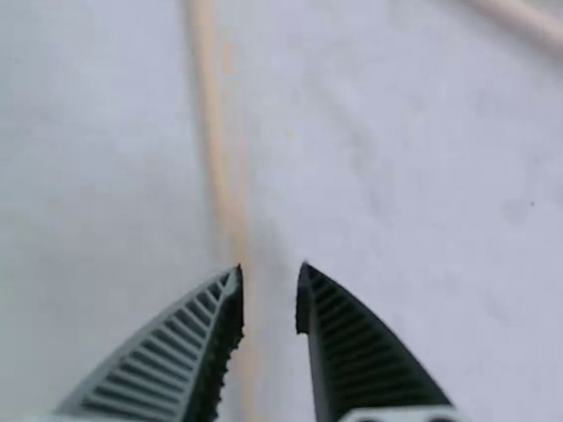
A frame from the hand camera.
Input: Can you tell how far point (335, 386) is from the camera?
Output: Approximately 9.2 centimetres.
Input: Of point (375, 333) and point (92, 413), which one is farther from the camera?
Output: Point (375, 333) is the farther one.
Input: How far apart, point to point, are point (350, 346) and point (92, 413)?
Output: Roughly 5.3 centimetres.
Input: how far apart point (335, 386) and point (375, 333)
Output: Around 1.8 centimetres, point to point.
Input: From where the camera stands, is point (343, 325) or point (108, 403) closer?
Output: Point (108, 403).
